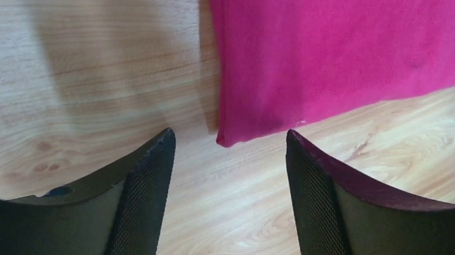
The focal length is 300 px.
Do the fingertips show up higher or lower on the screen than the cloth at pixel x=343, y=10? The fingertips are lower in the frame.
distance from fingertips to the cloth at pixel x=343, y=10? I'd put it at 92 millimeters.
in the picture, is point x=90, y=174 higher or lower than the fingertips In the picture, point x=90, y=174 appears lower than the fingertips.
